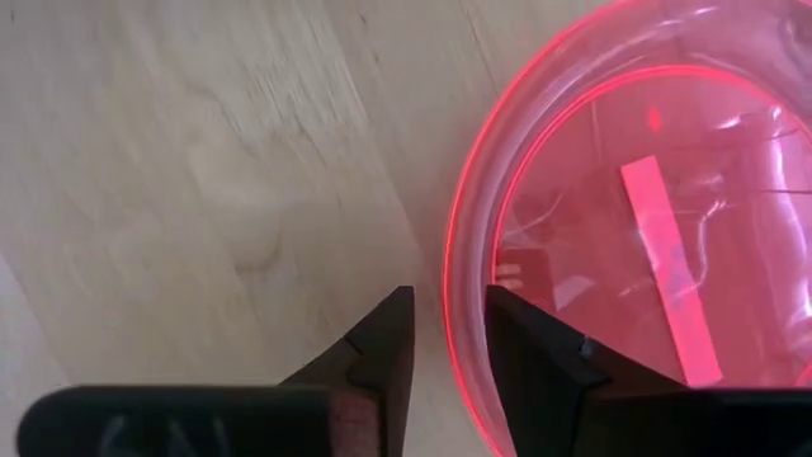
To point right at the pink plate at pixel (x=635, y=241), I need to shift 5.8 centimeters to the right and 1.0 centimeters up.
